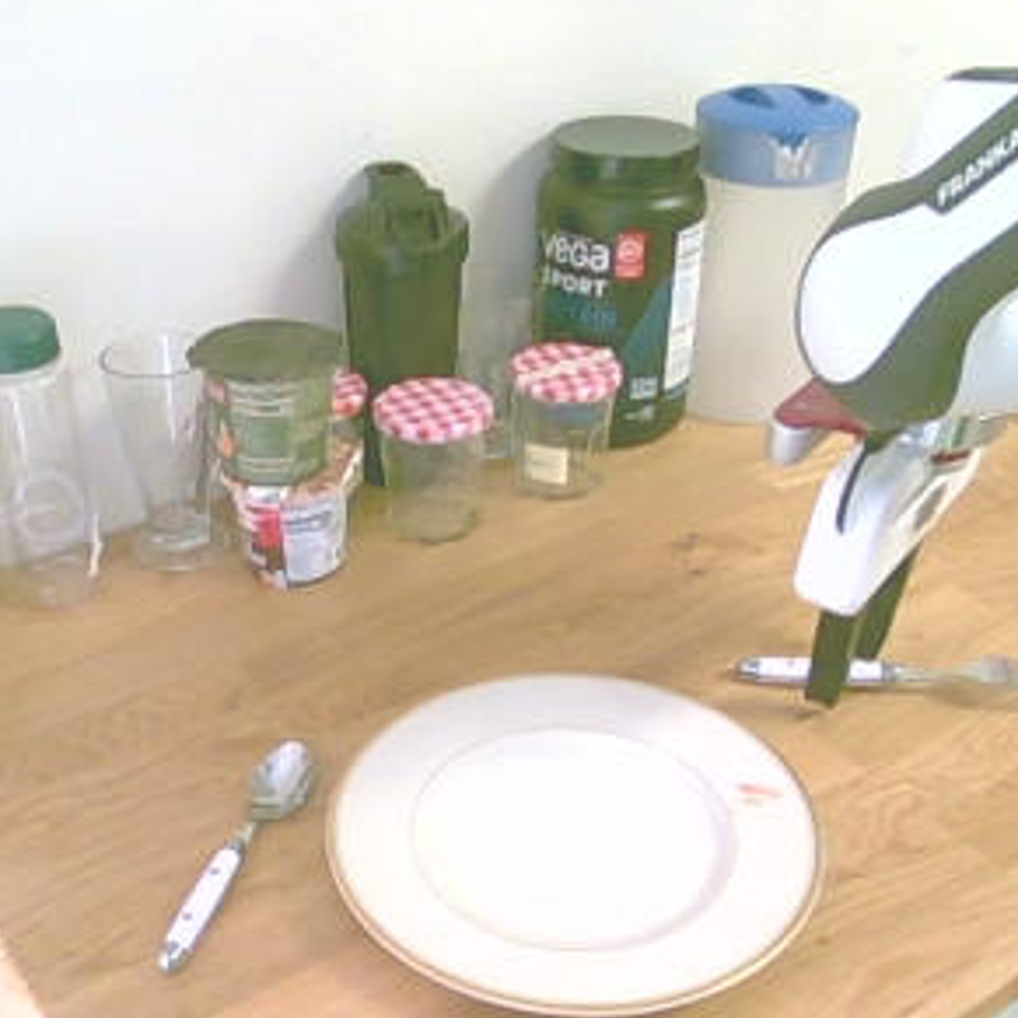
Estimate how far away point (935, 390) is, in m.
0.56
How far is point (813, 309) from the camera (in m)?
0.59
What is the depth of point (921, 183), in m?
0.54
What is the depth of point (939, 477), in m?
0.76
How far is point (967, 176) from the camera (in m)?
0.51
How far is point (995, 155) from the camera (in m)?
0.50
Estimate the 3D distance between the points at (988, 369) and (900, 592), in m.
0.28
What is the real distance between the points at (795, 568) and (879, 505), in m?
0.05
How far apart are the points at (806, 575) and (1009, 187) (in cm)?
24.8
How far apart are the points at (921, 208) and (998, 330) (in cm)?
5.8
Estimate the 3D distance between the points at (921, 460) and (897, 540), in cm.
4.6
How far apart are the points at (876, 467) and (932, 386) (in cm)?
13.2
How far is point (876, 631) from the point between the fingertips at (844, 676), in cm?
3.6
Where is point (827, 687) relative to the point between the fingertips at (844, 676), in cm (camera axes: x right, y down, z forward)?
-2.2, 0.6, -3.8
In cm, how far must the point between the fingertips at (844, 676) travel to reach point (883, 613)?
4.5
